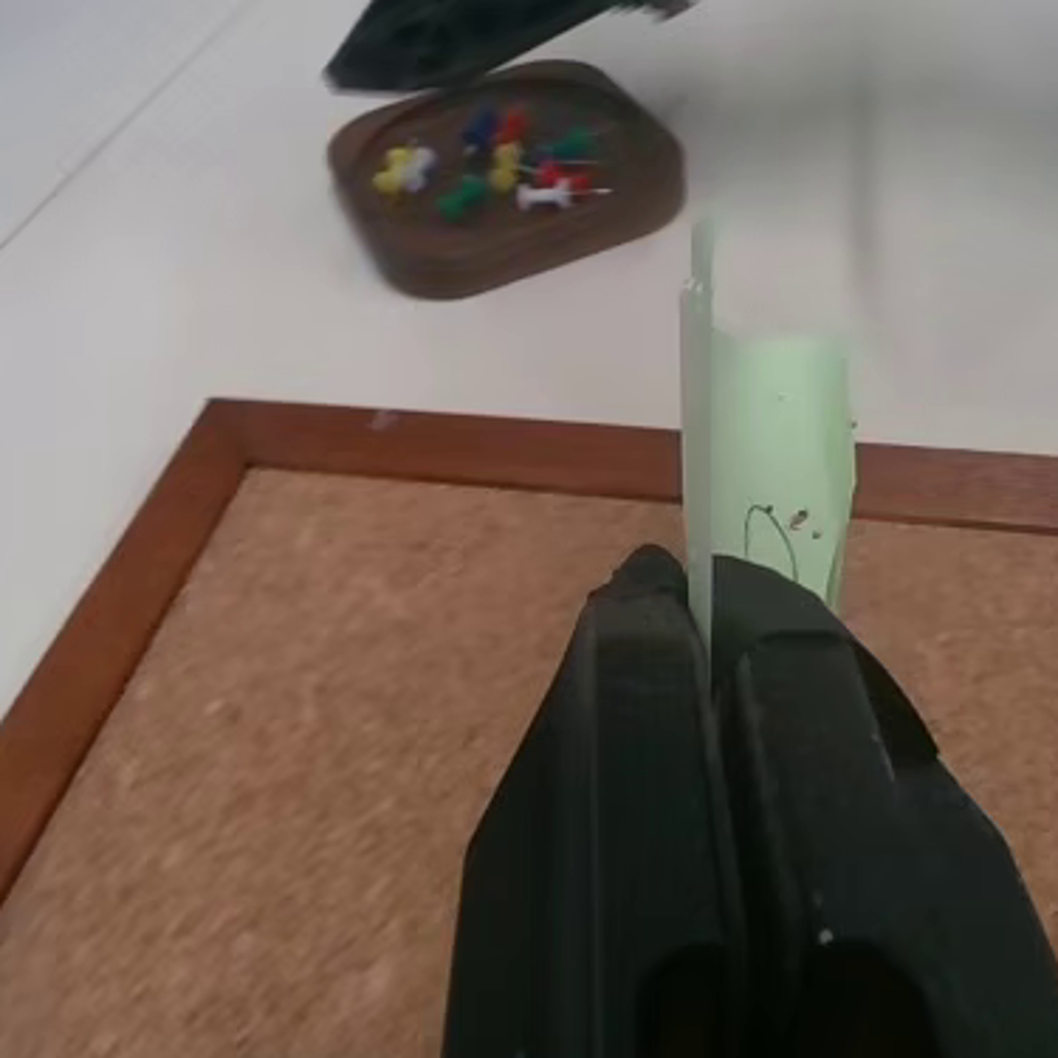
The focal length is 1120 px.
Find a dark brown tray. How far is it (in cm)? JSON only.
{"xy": [433, 255], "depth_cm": 27.8}
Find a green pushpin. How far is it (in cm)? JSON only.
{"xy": [458, 204], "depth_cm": 29.1}
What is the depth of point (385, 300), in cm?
28.7
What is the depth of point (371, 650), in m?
0.197
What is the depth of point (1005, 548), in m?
0.195
